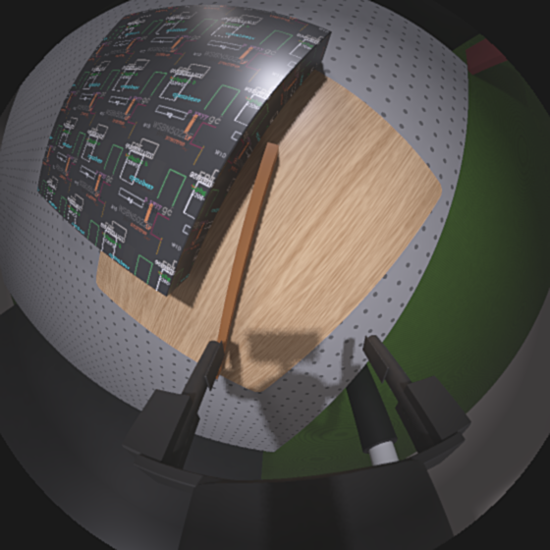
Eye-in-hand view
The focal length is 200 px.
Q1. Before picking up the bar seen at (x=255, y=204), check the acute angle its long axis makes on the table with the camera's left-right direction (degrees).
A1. about 73 degrees

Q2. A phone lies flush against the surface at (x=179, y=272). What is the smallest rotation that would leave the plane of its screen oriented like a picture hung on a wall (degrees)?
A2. about 1 degree

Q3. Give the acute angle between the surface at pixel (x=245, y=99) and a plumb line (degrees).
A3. about 90 degrees

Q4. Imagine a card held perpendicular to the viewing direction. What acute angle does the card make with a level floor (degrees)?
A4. about 21 degrees

